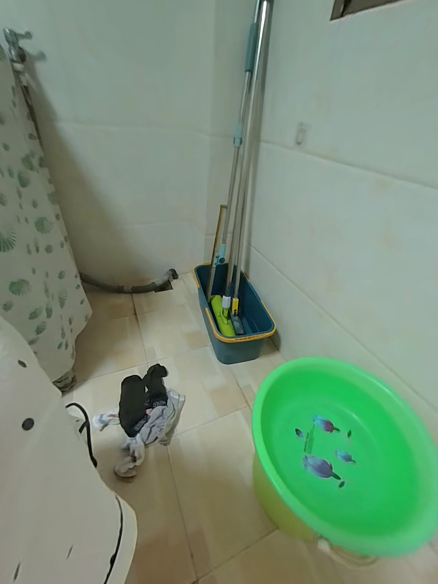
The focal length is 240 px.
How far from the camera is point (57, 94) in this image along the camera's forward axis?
94.5 centimetres

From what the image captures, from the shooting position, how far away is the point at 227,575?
1.737 ft

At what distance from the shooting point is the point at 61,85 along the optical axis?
912mm

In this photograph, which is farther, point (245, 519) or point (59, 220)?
point (59, 220)

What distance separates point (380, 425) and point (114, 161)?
1.391 meters

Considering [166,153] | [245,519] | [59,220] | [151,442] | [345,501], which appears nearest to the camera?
[345,501]

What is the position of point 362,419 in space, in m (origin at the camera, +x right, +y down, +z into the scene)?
(0.352, 0.312, 0.584)

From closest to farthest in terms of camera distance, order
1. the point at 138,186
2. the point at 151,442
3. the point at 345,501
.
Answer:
the point at 345,501, the point at 151,442, the point at 138,186

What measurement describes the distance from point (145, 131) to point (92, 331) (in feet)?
2.848

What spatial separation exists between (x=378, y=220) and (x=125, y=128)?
3.321ft

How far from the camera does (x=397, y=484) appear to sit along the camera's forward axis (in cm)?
50.1

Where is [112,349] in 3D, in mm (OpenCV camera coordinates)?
(-440, 237, 985)

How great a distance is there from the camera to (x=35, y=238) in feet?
2.187

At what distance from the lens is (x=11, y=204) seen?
21.64 inches

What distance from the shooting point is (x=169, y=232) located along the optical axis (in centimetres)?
132.6

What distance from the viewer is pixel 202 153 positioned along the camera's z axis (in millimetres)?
1046

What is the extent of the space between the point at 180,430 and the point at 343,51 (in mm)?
1131

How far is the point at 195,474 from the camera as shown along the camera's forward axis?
0.683 m

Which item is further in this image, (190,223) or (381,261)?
(190,223)

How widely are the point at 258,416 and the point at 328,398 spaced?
23.3cm

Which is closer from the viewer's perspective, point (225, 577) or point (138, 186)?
point (225, 577)

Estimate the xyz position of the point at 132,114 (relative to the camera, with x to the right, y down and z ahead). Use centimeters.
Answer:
(-33.8, -68.9, 92.8)
